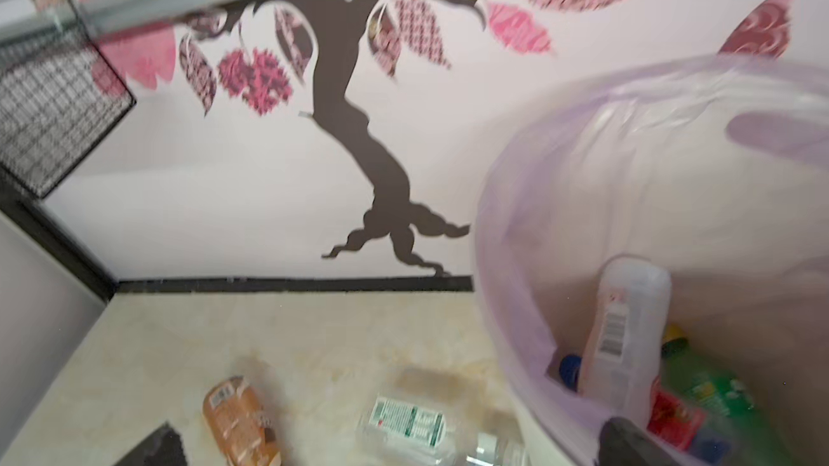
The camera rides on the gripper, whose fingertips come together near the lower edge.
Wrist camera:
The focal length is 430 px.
Could you work out how far sideways the hand has to go to line up with the green bottle, in centimetres? Answer in a sentence.
The off-center distance of the green bottle from the gripper centerline is 29.1 centimetres to the right.
How far ahead of the fingertips is the green bottle, measured along the gripper's pointing direction, in centimetres? Answer in a sentence.
The forward offset of the green bottle from the gripper's fingertips along the gripper's pointing direction is 14.5 centimetres.
For alignment with the green bottle, how much vertical motion in the tool frame does the gripper need, in centimetres? Answer in a sentence.
Viewed through the wrist-mounted camera, the green bottle is displaced vertically from the gripper's boresight by 23.3 centimetres down.
